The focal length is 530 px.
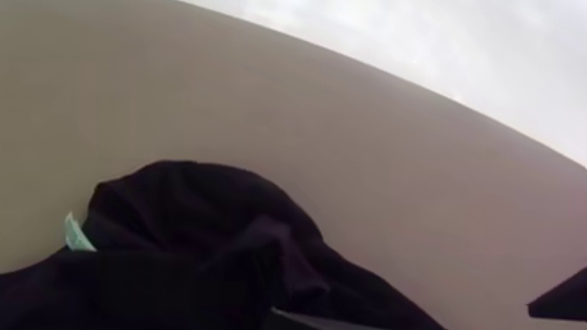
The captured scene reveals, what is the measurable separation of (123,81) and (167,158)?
95 millimetres

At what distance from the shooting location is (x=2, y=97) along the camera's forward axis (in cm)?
38.9

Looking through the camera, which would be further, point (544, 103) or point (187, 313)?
point (544, 103)

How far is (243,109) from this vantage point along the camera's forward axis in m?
0.49

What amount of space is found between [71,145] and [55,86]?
7.2 centimetres

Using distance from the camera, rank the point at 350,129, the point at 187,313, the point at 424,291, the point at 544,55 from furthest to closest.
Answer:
the point at 544,55, the point at 350,129, the point at 424,291, the point at 187,313

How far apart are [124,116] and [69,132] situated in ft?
0.17

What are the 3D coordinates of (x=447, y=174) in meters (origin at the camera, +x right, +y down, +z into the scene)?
(0.172, 0.009, 0.566)

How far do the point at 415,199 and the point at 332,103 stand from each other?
0.13 meters

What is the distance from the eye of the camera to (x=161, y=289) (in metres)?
0.31

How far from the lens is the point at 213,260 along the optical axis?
1.021ft

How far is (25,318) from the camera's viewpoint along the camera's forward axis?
0.844 feet

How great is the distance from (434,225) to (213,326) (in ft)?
0.89

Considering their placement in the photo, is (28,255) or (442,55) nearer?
(28,255)

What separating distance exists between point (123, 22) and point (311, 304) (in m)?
0.35

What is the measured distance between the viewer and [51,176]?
0.36 metres

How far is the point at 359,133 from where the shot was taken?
543mm

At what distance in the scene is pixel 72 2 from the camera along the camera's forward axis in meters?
0.51

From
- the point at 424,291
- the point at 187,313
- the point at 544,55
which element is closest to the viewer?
the point at 187,313

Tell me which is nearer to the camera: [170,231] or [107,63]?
[170,231]

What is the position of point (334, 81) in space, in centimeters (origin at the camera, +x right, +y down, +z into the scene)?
(4.8, -9.1, 58.5)

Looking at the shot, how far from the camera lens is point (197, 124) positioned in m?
0.46

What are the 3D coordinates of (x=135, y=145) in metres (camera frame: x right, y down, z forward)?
(-0.127, -0.016, 0.413)
